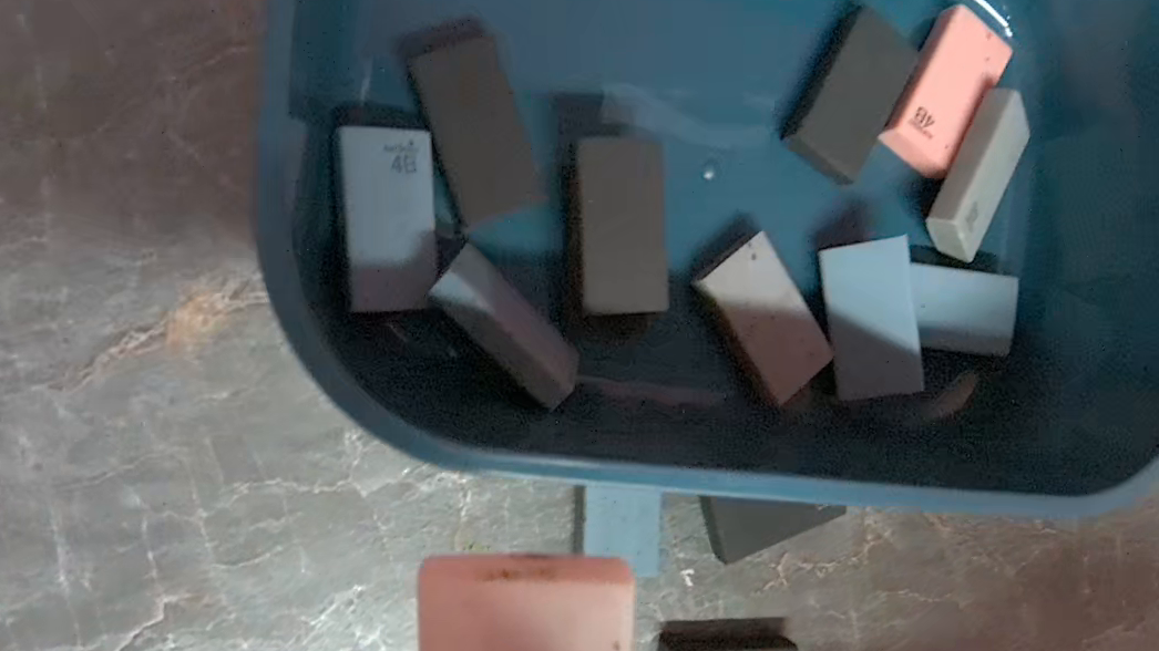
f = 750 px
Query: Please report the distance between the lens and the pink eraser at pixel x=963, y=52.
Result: About 9 in from the camera.
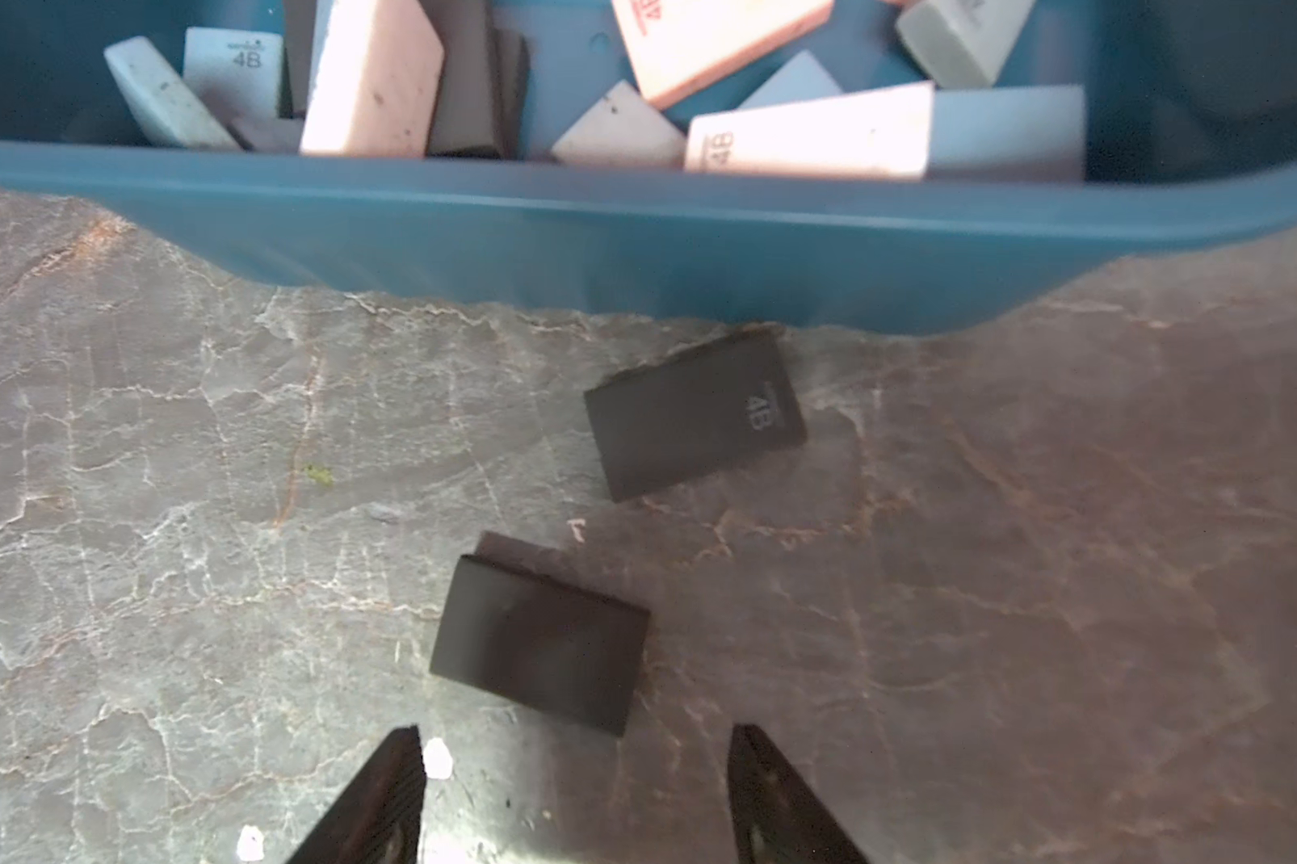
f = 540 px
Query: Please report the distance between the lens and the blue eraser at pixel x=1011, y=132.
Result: About 5 in from the camera.
